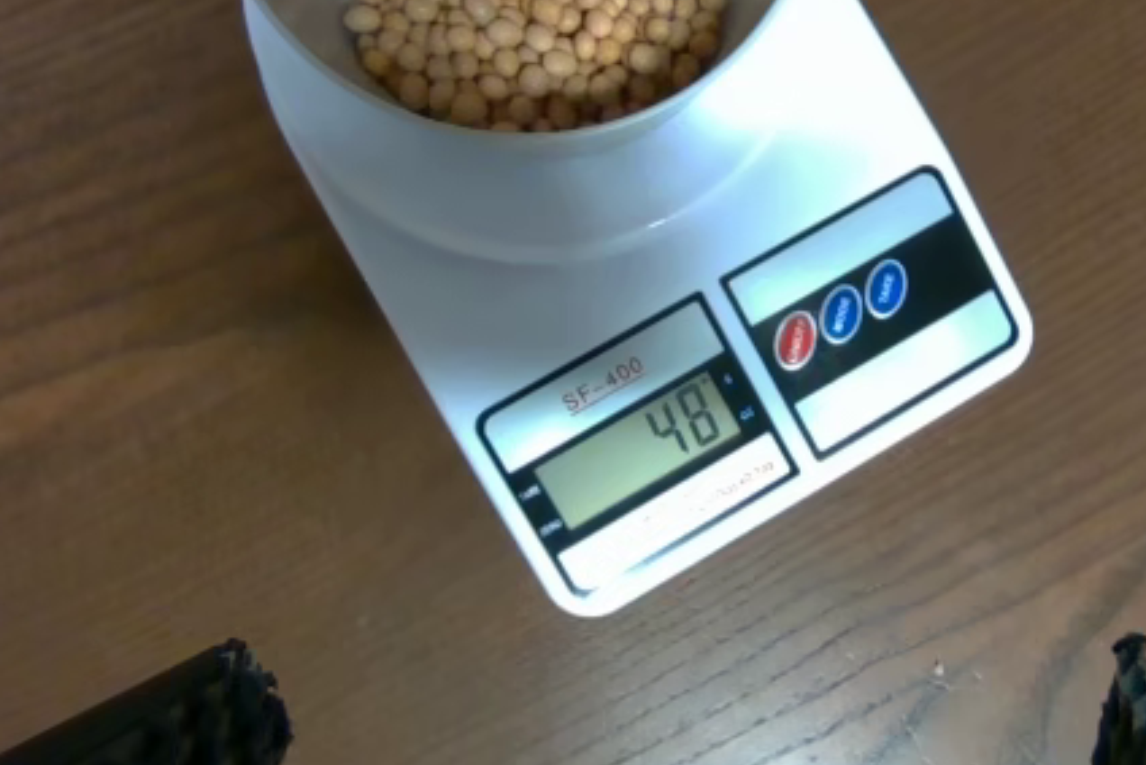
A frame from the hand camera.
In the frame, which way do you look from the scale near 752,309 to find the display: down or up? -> down
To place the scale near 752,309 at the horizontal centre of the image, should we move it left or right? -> left
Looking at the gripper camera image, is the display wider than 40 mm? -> Nope.
